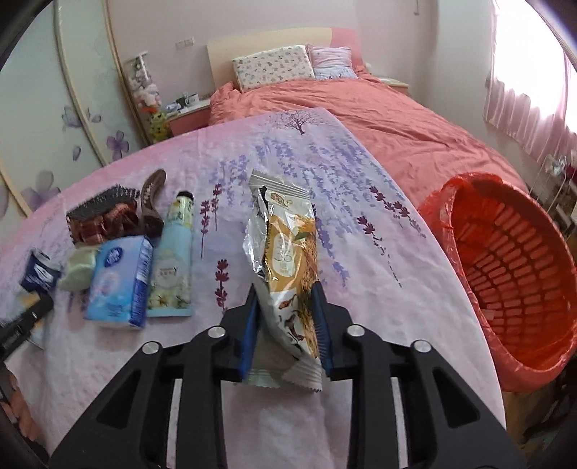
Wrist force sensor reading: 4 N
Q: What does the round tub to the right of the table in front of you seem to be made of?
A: It seems to be made of plastic.
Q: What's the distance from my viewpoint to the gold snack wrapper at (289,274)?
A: 0.104m.
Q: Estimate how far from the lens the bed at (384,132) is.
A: 0.867m.
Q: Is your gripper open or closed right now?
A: It is open
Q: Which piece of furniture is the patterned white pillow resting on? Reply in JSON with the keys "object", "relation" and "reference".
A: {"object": "patterned white pillow", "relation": "on", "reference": "bed"}
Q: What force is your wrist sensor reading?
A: 4 N
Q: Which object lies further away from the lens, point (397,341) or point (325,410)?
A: Point (397,341).
